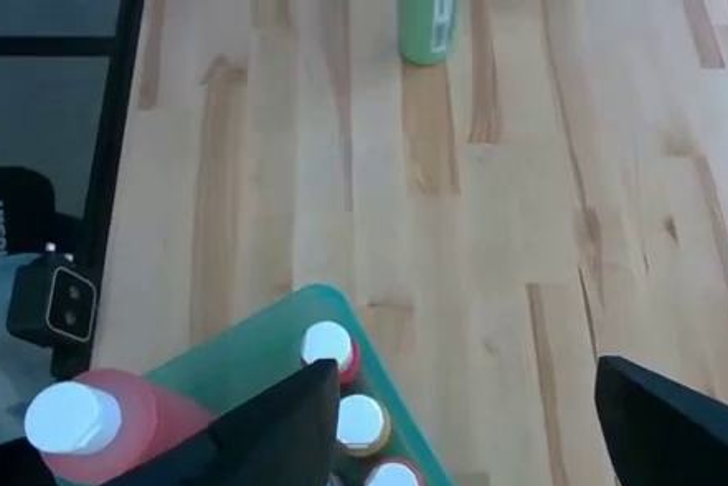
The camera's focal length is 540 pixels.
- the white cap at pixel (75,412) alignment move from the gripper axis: Left by 150 mm, down by 62 mm.
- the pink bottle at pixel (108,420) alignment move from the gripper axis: Left by 143 mm, down by 70 mm.
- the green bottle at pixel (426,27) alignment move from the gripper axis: Left by 14 mm, up by 105 mm.
